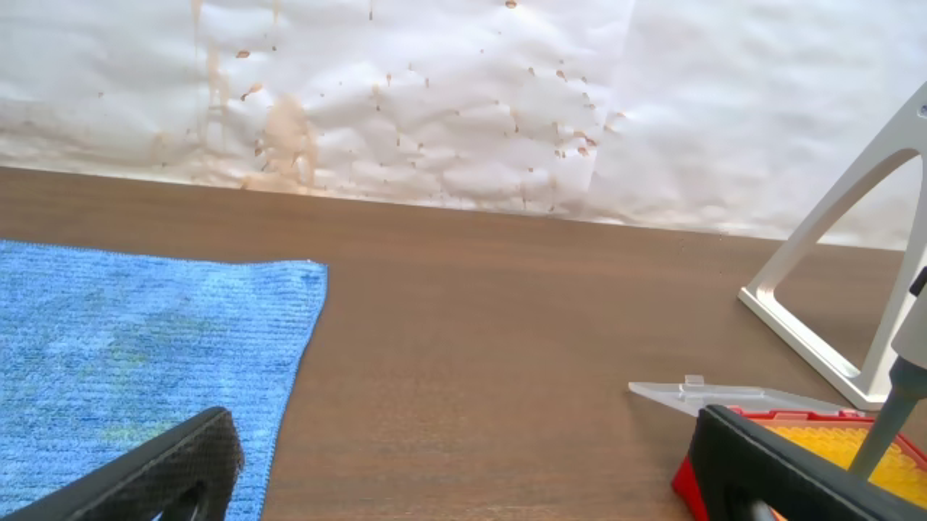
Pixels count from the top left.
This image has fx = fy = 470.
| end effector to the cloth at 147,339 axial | 19 cm. |
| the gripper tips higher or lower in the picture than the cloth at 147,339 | Lower. |
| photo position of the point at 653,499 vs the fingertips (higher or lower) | Lower. |
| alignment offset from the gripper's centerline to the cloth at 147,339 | Left by 23 cm, down by 12 cm. |
